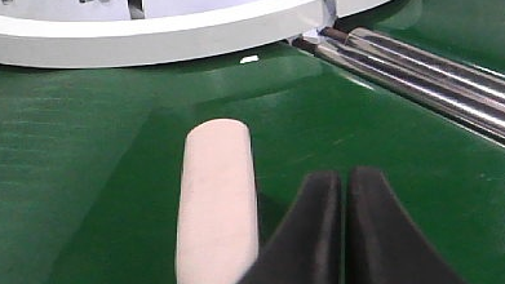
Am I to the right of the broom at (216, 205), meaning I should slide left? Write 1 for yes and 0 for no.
1
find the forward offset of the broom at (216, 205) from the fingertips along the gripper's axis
6.3 inches
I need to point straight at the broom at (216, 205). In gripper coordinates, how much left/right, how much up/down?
2.3 inches left / 4.3 inches down
